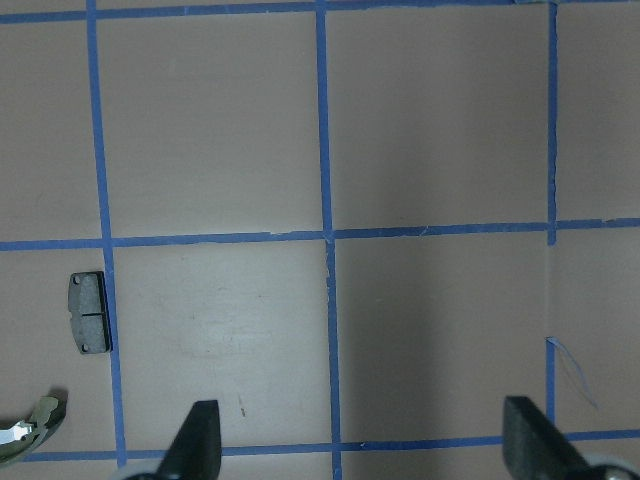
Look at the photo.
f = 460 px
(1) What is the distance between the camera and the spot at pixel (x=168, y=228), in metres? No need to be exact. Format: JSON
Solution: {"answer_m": 0.50}
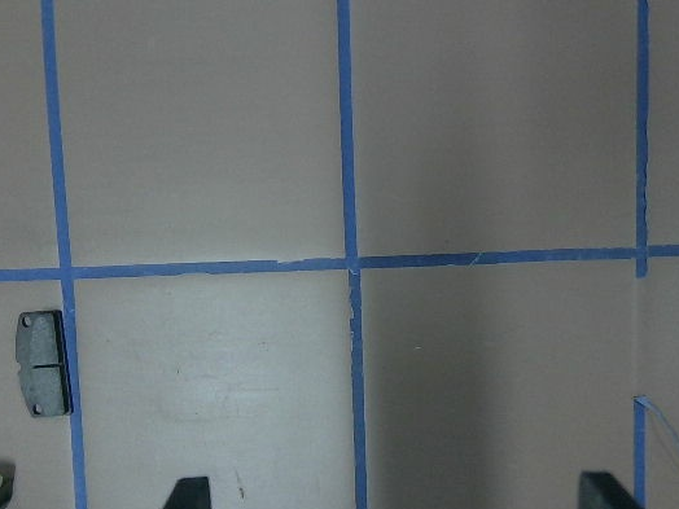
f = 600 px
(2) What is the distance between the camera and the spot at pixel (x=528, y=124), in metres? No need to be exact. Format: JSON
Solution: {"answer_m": 0.50}
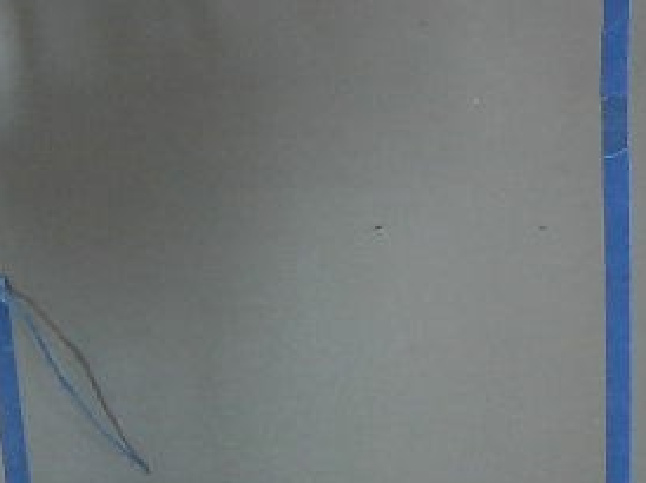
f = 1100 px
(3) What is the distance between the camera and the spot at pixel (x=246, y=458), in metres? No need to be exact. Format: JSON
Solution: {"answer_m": 0.46}
